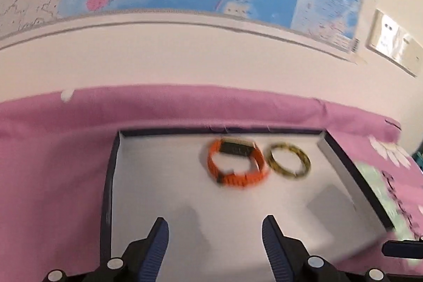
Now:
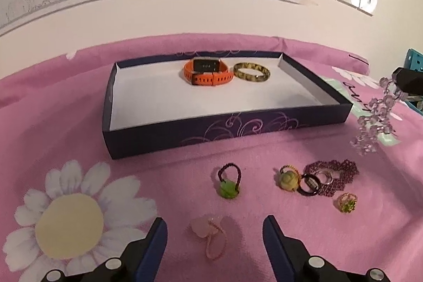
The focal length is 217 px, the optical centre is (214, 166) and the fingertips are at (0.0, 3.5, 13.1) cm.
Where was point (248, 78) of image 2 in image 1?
[285, 174]
